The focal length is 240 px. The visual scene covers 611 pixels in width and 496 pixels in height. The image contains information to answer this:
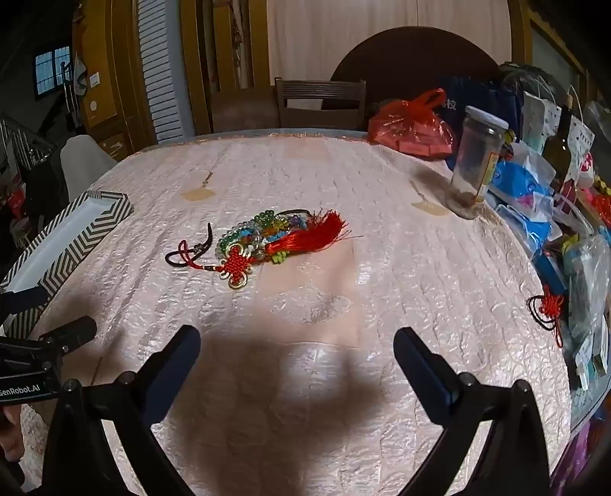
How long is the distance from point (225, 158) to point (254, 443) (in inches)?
20.28

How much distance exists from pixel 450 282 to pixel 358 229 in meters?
0.130

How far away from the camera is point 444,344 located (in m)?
0.171

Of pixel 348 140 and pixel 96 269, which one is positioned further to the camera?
pixel 348 140

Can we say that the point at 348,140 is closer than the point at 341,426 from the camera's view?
No

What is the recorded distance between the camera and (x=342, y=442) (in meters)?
0.126

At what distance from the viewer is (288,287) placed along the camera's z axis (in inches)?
8.86

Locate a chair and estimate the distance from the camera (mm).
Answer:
(320, 103), 1015 mm

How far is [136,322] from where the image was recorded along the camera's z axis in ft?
0.643

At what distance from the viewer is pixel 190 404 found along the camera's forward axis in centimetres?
14.5

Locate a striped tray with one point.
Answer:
(73,237)

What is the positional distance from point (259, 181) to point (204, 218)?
0.405ft

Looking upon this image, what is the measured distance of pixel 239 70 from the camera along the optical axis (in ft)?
2.848

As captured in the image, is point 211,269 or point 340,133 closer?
point 211,269

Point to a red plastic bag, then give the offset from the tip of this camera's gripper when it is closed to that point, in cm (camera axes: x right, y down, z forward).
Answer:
(412,126), offset (27.5, -35.3, 30.5)

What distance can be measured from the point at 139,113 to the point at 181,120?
27.7 centimetres

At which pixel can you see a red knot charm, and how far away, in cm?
(237, 265), 23.2 cm

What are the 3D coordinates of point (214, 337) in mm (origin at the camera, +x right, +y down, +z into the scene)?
(-70, 67, 188)

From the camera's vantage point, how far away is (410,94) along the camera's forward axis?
81.7 centimetres

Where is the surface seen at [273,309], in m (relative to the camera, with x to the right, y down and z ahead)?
(-0.019, 0.044, 0.208)

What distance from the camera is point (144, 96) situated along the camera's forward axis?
0.860 metres

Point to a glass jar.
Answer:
[477, 168]
